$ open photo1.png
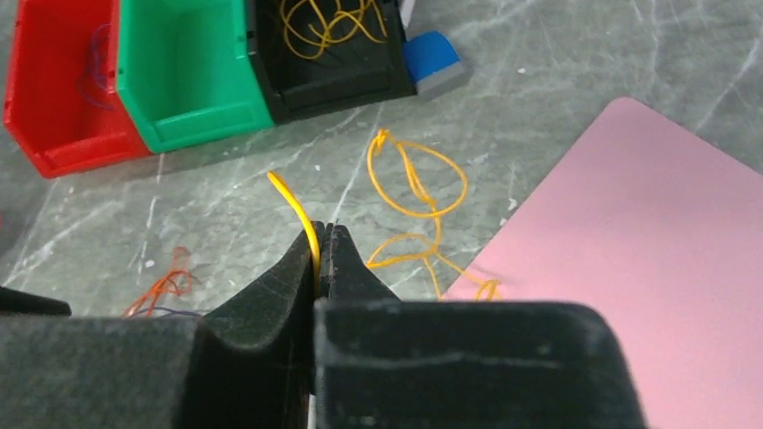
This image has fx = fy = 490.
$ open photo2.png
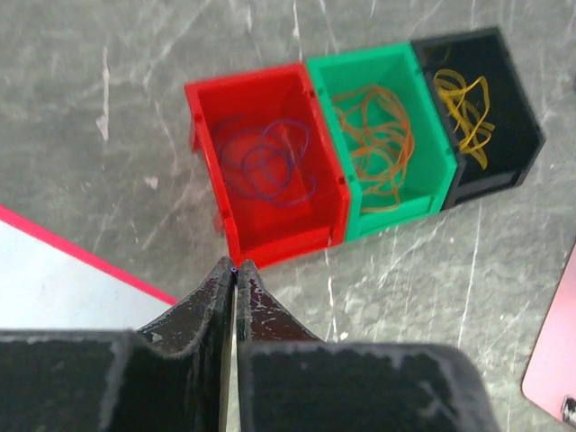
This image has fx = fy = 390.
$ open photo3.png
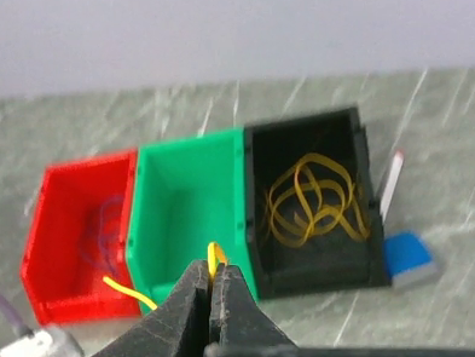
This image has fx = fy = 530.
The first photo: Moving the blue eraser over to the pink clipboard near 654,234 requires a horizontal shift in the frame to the right.
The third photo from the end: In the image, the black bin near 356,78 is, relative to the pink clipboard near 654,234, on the left.
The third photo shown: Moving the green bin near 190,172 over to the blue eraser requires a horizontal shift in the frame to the right.
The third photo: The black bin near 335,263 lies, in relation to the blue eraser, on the left side of it in the image.
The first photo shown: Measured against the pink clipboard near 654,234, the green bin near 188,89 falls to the left in the image.
